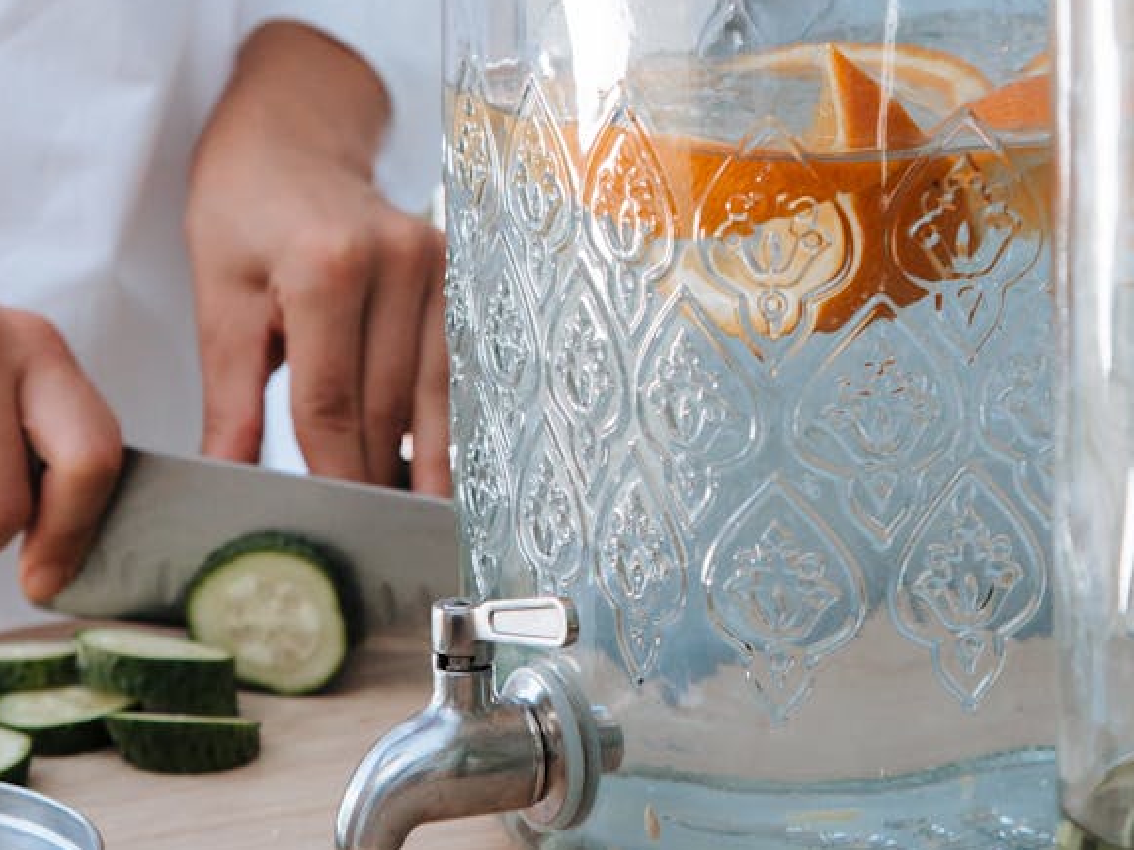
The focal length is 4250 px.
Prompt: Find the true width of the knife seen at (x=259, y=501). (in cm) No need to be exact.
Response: 5cm.

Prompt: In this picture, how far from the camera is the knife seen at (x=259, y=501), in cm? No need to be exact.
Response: 113cm.

